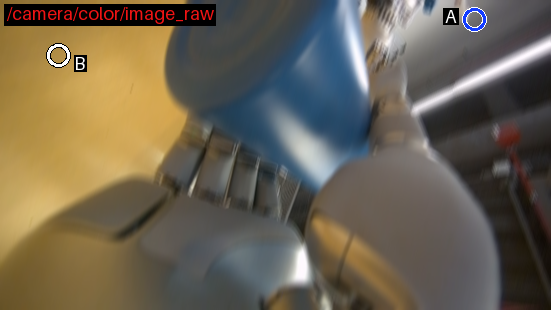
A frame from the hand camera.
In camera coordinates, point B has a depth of 6 in.
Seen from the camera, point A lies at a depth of 110 in.
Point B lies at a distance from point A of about 177 in.
